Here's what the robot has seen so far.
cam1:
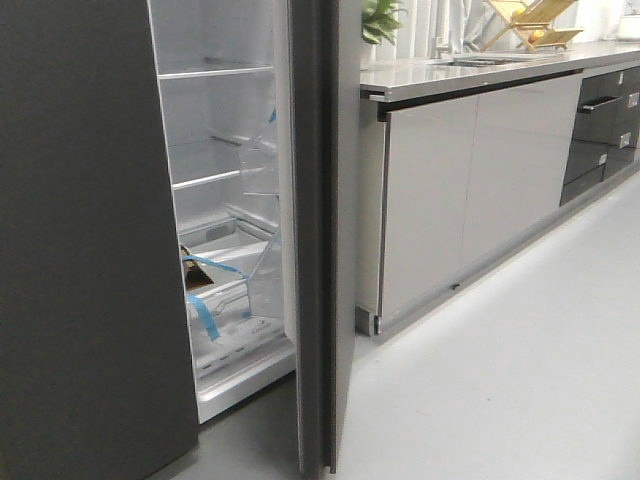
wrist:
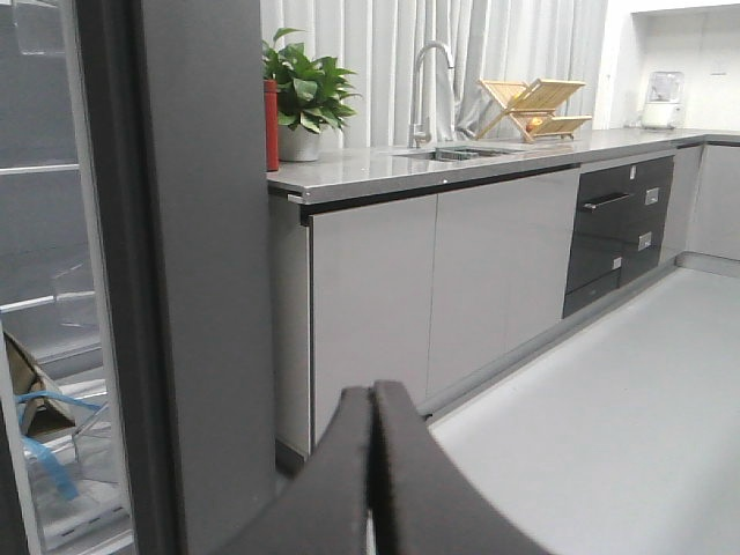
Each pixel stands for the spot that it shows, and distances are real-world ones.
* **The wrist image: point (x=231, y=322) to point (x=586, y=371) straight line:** 1.5 meters.
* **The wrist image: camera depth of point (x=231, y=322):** 1.1 meters.
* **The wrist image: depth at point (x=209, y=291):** 1.0 meters.
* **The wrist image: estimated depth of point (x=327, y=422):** 1.3 meters.
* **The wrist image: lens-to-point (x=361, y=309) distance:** 1.3 meters.
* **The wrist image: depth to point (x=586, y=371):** 2.1 meters.
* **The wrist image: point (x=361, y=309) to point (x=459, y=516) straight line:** 1.3 meters.
